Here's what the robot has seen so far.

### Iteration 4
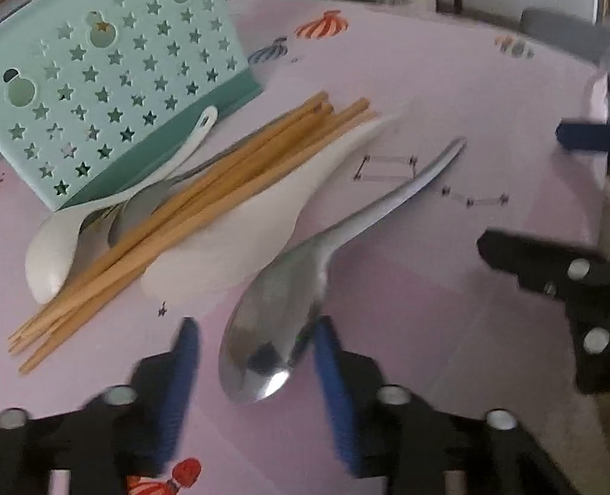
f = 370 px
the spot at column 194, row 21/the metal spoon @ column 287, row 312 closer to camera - the metal spoon @ column 287, row 312
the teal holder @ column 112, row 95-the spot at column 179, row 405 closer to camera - the spot at column 179, row 405
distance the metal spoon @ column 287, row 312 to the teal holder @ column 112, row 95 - 17.5cm
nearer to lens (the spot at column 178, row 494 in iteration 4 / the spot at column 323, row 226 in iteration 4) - the spot at column 178, row 494 in iteration 4
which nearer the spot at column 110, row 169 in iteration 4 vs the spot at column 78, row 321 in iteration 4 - the spot at column 78, row 321 in iteration 4

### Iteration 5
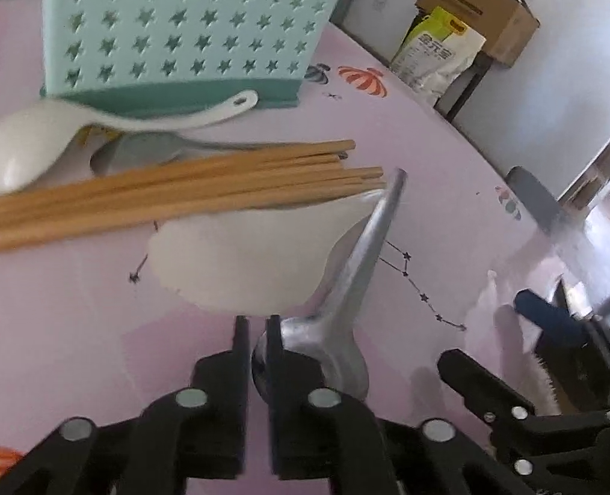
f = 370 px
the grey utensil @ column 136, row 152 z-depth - 17.2cm
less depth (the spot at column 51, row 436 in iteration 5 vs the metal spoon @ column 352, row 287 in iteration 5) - the spot at column 51, row 436 in iteration 5
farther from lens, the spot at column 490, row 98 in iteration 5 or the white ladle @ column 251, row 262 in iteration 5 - the spot at column 490, row 98 in iteration 5
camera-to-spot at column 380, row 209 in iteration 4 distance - 17.0cm
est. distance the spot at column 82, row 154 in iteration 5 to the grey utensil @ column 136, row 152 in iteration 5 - 3.2cm
